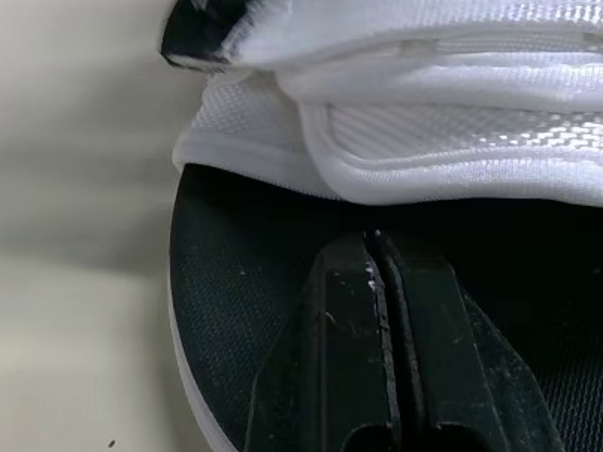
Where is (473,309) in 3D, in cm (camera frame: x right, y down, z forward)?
(2.1, 1.0, 7.3)

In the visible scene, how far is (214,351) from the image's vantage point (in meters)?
0.097

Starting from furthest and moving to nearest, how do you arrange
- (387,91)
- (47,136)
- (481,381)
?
1. (47,136)
2. (387,91)
3. (481,381)

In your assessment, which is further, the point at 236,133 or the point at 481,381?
the point at 236,133

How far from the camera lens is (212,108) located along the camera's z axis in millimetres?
115

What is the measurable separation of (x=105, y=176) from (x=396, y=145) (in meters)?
0.081

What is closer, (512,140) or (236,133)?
(512,140)

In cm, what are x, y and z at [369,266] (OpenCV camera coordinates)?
(0.9, 0.6, 8.0)

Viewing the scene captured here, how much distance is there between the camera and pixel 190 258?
0.110 m

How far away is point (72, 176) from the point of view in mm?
140

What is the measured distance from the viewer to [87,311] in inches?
4.50

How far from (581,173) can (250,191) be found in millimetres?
61

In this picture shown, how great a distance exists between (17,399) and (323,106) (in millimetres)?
72

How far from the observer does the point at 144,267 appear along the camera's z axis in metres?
0.120

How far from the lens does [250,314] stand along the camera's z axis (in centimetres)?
10.0

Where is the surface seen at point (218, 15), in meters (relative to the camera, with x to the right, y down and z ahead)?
(-0.014, -0.037, 0.103)

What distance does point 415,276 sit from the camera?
0.251ft

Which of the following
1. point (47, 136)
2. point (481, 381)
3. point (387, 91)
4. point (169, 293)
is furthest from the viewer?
point (47, 136)

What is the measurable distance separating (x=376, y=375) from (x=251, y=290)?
4.5 centimetres

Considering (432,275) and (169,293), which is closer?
(432,275)

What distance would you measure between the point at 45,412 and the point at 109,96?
0.289 ft

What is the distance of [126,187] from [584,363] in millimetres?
100

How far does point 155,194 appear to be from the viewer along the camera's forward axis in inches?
5.27
